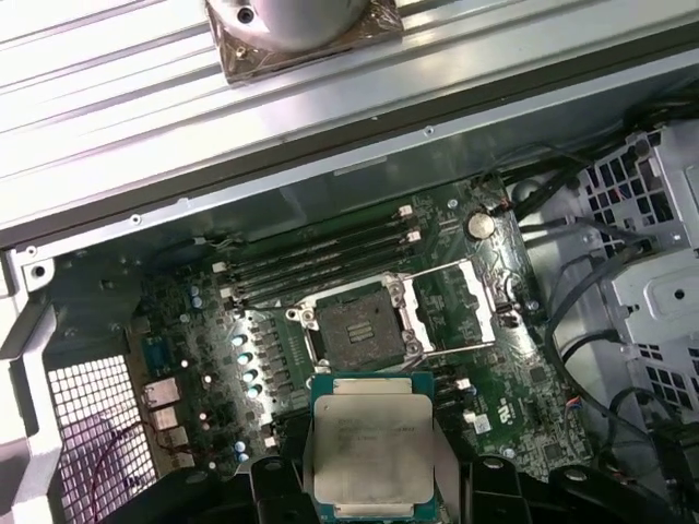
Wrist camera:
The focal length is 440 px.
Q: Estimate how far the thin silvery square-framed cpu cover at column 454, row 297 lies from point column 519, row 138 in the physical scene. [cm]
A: The distance separating point column 519, row 138 and the thin silvery square-framed cpu cover at column 454, row 297 is roughly 12.7 centimetres.
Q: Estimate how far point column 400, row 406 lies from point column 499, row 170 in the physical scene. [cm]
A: The distance separating point column 499, row 170 and point column 400, row 406 is roughly 25.6 centimetres.
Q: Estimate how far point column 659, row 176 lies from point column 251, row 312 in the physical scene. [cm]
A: The distance separating point column 251, row 312 and point column 659, row 176 is roughly 29.2 centimetres.
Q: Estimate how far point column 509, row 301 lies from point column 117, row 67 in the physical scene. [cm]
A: The distance separating point column 117, row 67 and point column 509, row 301 is roughly 39.0 centimetres.
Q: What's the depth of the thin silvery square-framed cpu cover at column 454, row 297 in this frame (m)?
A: The z-distance from the camera to the thin silvery square-framed cpu cover at column 454, row 297 is 0.337 metres.
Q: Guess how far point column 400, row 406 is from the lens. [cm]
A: In this image, the depth of point column 400, row 406 is roughly 15.6 centimetres.
